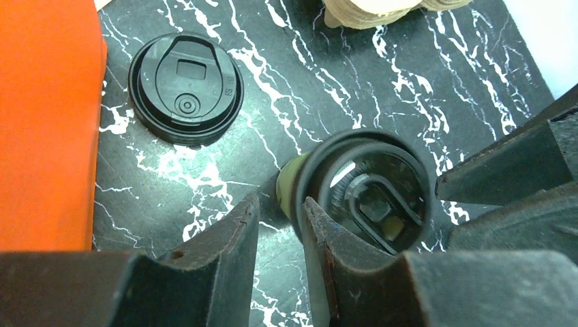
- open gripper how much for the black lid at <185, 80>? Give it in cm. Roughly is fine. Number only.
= 9
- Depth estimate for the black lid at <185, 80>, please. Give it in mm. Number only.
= 223
